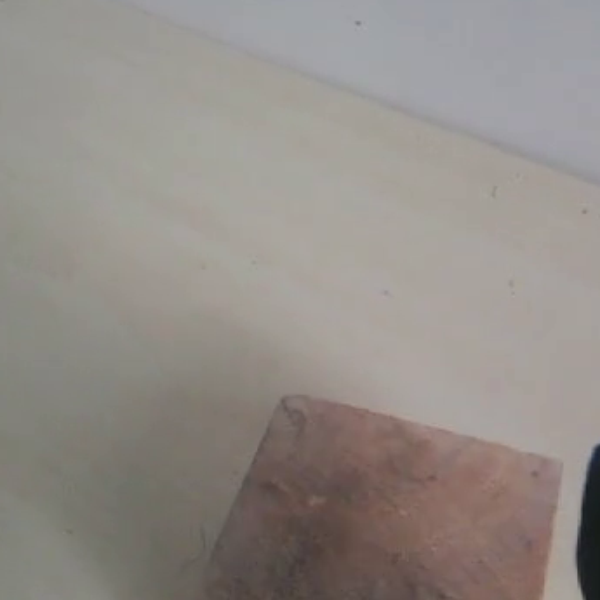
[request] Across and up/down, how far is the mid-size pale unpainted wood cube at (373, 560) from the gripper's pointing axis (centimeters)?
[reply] It's 1.7 cm right and 3.4 cm down.
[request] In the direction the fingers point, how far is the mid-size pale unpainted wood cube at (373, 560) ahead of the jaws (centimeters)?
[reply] Around 2.7 cm forward.
